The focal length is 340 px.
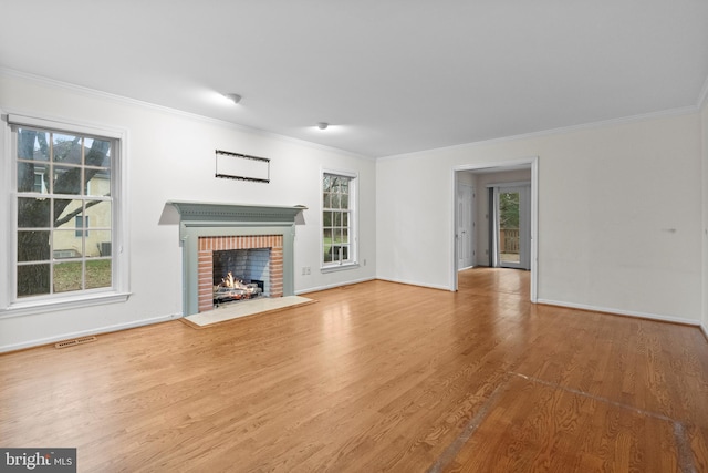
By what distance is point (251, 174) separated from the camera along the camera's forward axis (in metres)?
4.92

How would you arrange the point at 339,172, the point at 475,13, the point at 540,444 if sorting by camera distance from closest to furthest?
the point at 540,444 → the point at 475,13 → the point at 339,172

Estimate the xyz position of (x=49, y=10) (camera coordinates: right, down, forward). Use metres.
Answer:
(-1.97, -1.46, 2.21)

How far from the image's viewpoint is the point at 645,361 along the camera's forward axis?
2.94 meters

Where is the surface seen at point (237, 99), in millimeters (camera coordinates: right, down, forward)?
(-1254, -1474, 3670)

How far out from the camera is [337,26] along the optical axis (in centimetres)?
235

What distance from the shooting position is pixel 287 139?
210 inches

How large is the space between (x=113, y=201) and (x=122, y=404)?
2.43 m

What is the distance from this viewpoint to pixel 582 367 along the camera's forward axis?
2.82 meters

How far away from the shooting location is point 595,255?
4.54 metres

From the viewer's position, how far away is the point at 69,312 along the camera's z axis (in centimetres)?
339

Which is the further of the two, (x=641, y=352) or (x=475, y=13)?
(x=641, y=352)

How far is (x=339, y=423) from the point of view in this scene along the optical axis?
2.00m

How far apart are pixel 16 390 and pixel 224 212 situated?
2.62m

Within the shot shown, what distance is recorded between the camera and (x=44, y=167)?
334 centimetres

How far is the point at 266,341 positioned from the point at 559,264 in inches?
161

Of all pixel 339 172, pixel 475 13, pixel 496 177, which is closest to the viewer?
pixel 475 13

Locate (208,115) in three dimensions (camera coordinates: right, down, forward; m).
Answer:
(-1.84, -1.52, 4.31)

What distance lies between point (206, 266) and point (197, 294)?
36cm

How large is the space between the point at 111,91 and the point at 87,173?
89 cm

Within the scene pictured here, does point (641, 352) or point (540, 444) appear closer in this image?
point (540, 444)

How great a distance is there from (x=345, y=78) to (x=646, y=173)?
3.84 metres
